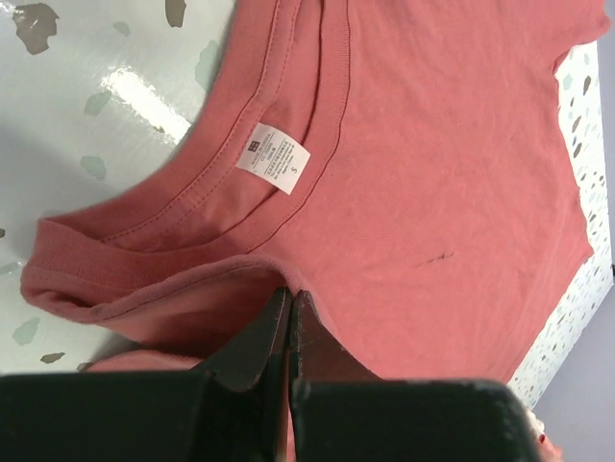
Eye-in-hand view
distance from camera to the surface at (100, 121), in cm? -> 15.0 cm.
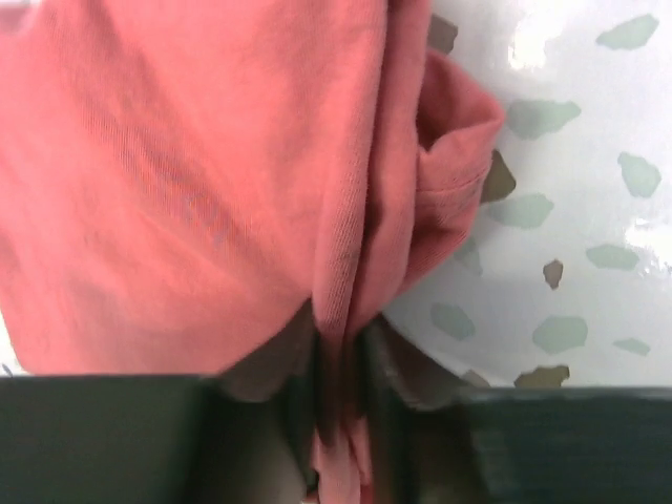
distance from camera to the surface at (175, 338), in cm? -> 16.3 cm.
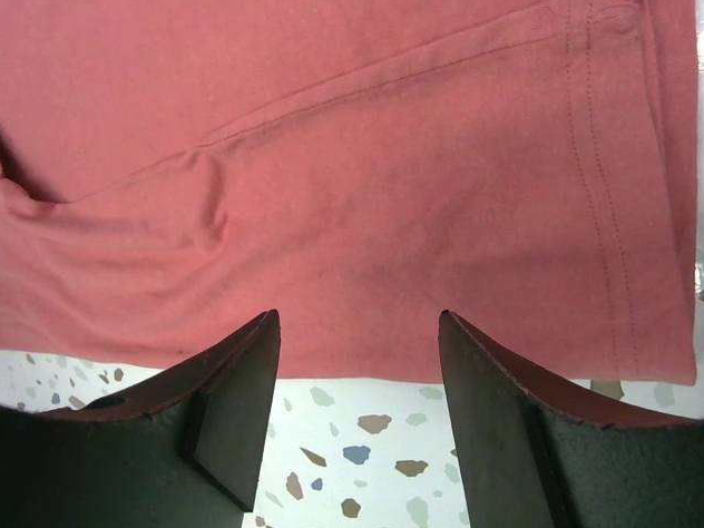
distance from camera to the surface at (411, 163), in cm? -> 18.7 cm.
